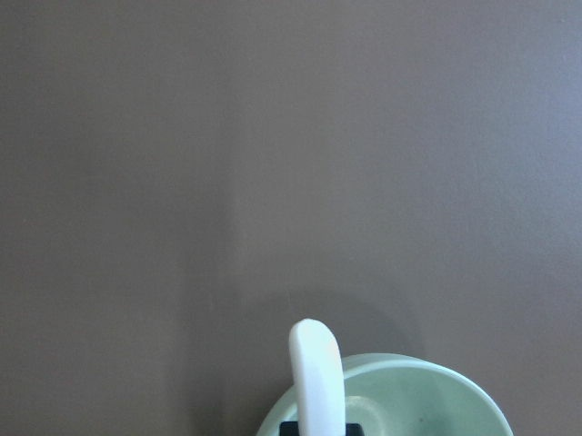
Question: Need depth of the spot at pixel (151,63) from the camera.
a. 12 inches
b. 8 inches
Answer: b

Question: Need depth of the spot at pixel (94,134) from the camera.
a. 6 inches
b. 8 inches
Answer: b

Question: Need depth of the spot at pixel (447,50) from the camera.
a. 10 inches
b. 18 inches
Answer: a

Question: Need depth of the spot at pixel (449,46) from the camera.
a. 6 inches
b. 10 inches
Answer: b

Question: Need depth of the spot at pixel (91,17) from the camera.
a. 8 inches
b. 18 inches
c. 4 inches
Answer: a

